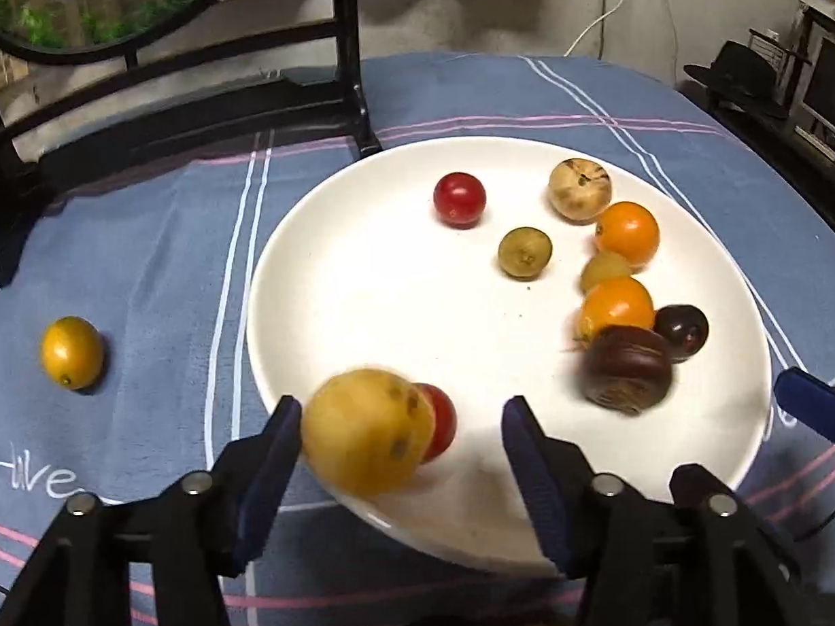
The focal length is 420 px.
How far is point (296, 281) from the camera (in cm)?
19.6
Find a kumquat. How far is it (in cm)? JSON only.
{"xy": [71, 352], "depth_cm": 16.3}
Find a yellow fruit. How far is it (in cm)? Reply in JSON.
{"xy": [364, 429], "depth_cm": 10.3}
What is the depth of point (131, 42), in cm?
22.3
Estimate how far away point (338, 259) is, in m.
0.219
